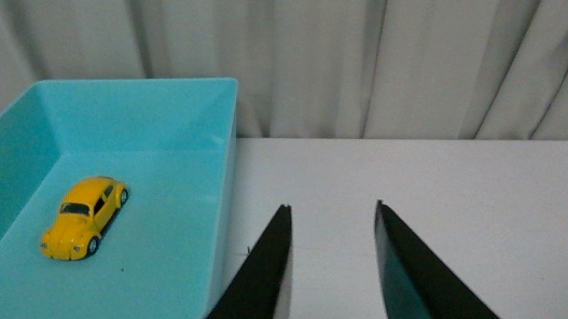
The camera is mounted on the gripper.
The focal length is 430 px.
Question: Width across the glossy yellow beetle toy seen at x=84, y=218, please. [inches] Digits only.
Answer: 1.8

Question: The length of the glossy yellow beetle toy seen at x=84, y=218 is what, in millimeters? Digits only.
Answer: 90

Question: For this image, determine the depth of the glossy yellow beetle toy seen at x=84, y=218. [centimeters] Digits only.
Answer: 40.6

